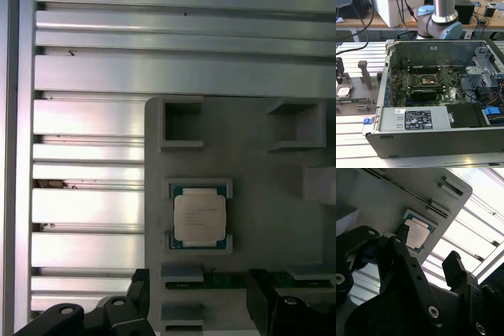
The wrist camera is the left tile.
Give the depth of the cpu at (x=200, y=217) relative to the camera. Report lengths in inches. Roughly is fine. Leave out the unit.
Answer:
9
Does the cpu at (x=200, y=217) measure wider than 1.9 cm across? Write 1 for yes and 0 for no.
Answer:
1
